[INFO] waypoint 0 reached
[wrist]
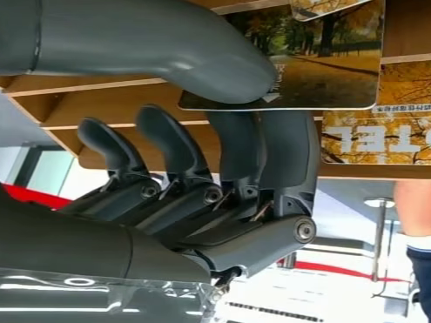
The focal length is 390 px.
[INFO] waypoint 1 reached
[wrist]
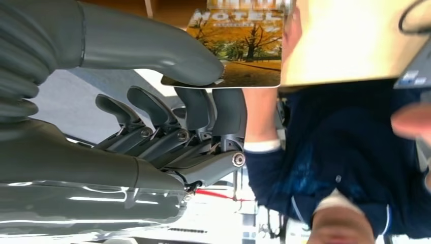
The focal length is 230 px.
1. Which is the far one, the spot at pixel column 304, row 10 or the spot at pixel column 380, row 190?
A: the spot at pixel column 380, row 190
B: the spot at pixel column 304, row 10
A
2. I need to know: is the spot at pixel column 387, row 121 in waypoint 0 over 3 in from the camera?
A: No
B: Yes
B
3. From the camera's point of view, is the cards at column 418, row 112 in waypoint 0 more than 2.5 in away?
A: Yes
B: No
A
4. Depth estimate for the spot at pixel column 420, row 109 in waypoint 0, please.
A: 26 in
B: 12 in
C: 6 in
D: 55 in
C
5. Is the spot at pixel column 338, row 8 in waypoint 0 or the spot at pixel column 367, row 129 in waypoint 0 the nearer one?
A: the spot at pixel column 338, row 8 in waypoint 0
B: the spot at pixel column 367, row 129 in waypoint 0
A
